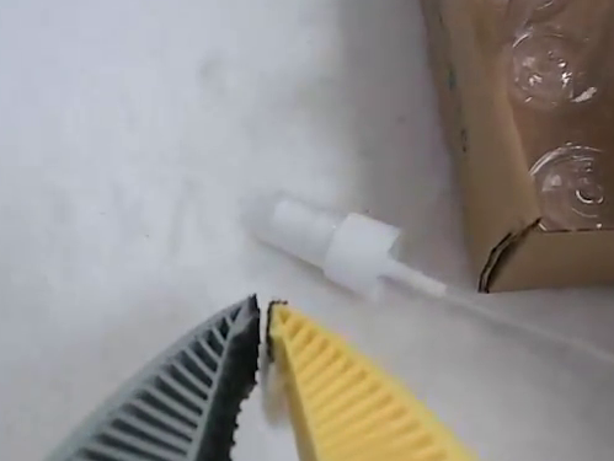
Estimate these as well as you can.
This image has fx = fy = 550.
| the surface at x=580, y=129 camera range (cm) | 19.0 |
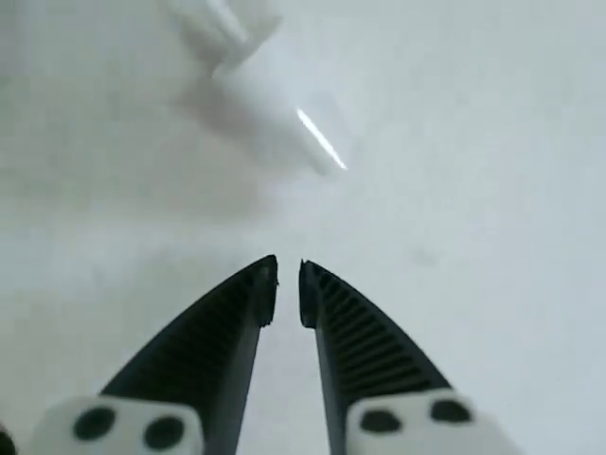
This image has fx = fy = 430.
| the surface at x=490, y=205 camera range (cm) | 17.1 |
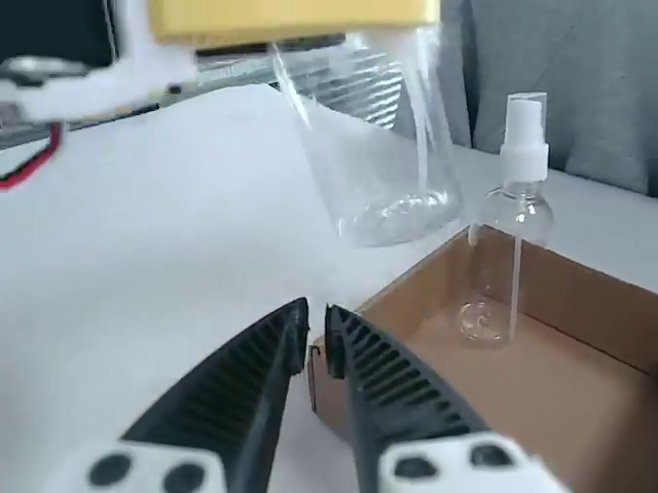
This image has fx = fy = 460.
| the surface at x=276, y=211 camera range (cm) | 43.1 |
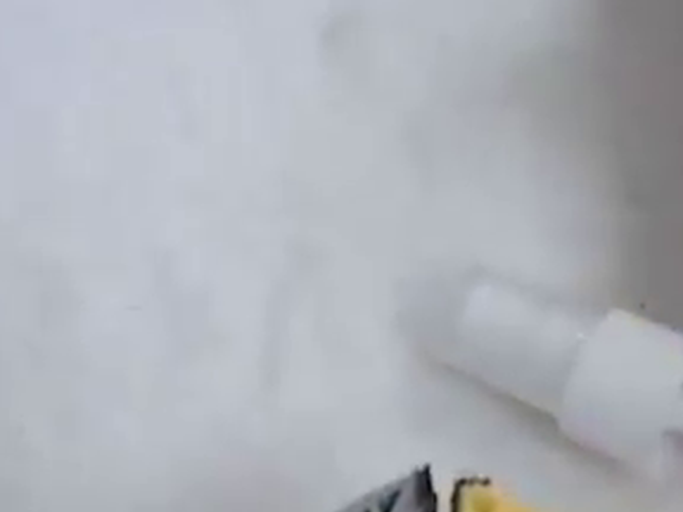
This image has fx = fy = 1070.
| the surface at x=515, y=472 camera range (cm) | 17.0 |
